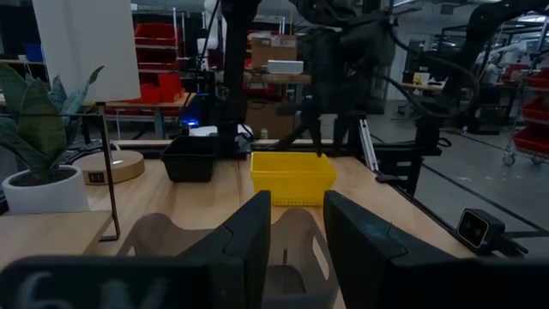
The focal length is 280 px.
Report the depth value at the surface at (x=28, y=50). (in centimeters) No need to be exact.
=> 435 centimeters
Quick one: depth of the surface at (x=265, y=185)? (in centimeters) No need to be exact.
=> 49 centimeters
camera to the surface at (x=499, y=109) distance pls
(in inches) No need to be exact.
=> 165 inches
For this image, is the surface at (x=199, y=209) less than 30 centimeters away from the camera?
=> no
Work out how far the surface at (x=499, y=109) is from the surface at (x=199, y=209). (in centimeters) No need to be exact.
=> 517 centimeters
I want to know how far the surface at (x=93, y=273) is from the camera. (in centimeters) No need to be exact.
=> 3 centimeters
